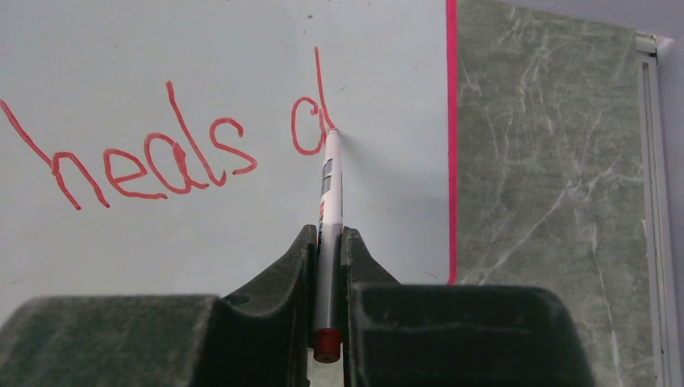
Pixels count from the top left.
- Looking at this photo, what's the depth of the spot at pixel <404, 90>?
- 0.186 m
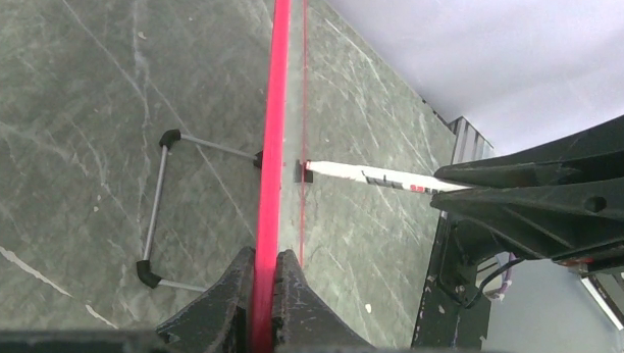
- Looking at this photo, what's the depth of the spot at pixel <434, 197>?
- 0.263 m
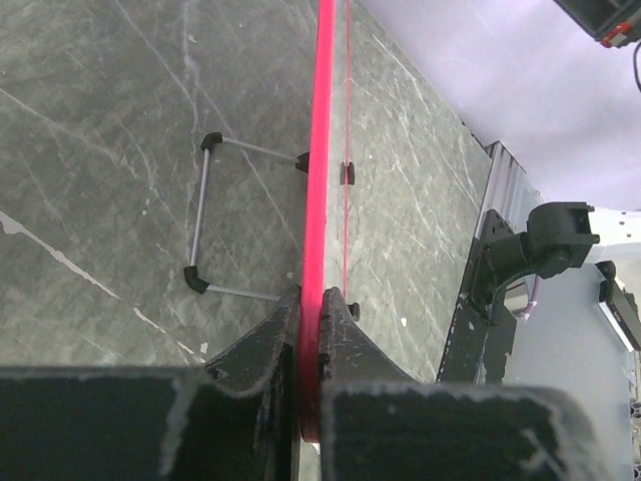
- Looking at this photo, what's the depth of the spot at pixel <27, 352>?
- 0.284 m
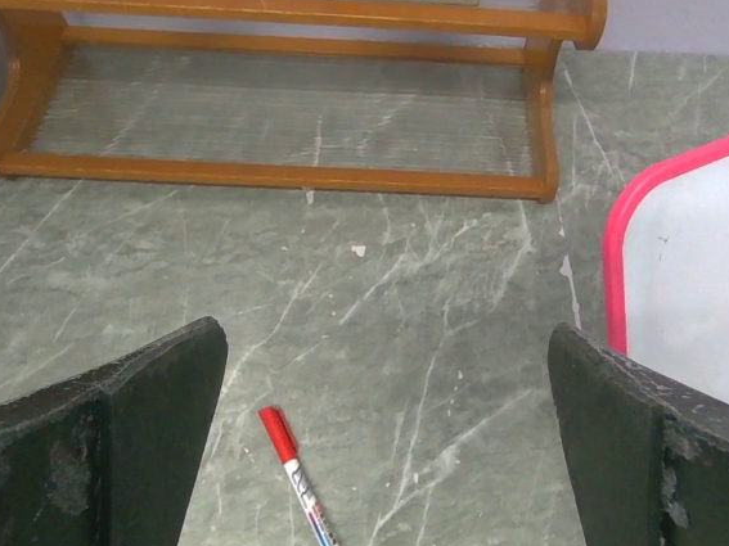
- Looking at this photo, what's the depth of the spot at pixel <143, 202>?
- 0.503 m
